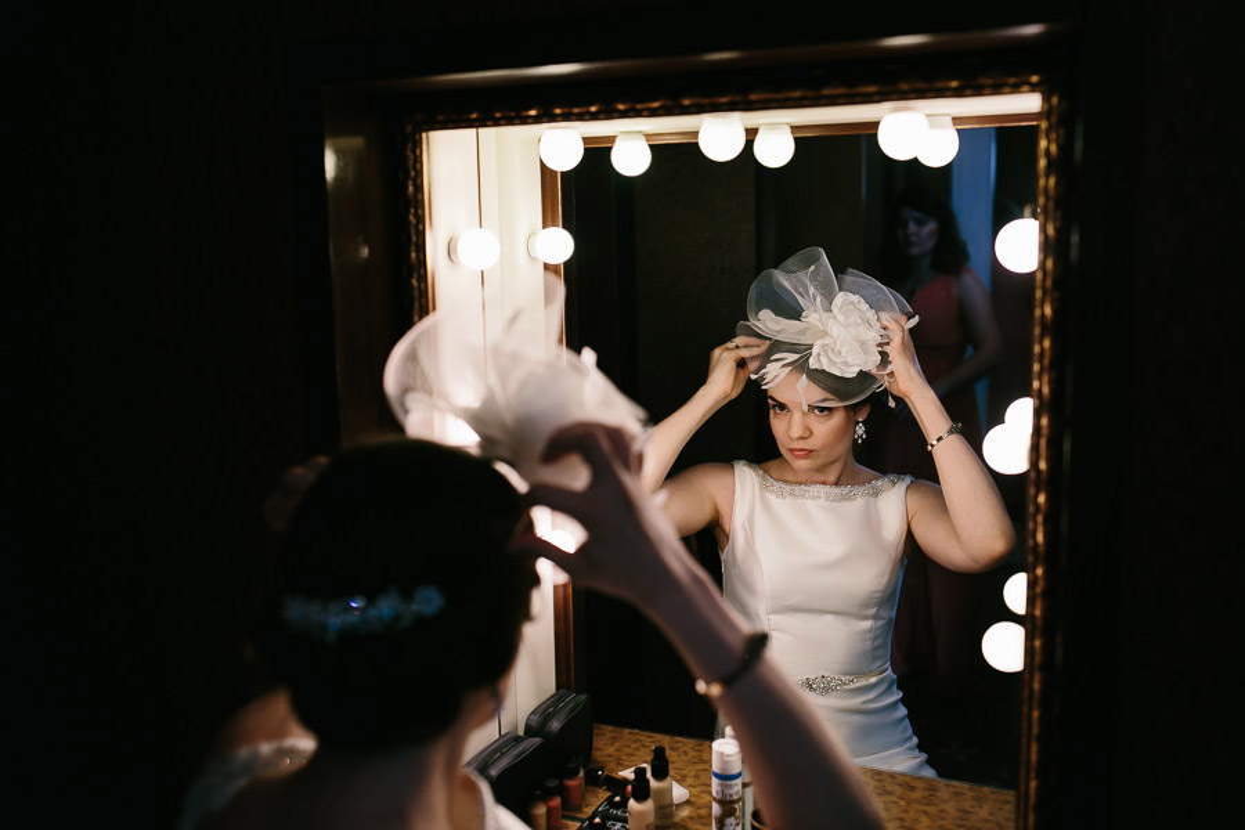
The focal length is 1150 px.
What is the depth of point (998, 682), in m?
1.377
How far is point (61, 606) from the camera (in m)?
1.419
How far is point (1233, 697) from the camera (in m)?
1.029
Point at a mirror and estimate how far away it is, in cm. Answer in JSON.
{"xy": [697, 300], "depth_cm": 143.8}
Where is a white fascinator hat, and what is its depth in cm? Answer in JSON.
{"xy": [502, 390], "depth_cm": 103.3}
